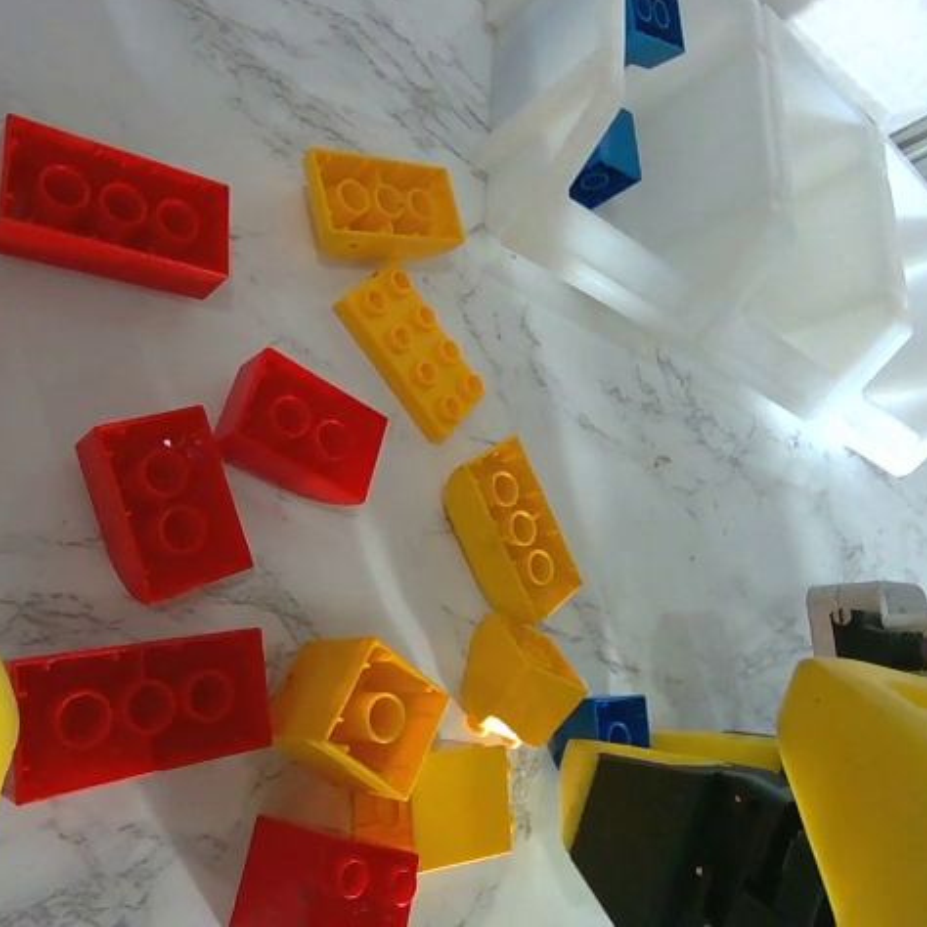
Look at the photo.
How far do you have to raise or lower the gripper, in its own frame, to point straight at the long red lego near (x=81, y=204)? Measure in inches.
It's 1.2 inches up in the gripper's frame.
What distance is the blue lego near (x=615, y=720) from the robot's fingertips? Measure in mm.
I'd put it at 220 millimeters.
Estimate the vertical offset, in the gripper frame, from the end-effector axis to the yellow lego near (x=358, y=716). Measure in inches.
It's 3.5 inches down in the gripper's frame.
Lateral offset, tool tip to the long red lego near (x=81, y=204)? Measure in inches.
Close to 3.4 inches to the left.
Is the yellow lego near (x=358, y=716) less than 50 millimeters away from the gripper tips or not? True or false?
false
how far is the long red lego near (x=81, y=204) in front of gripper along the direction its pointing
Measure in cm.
14.4 centimeters ahead.
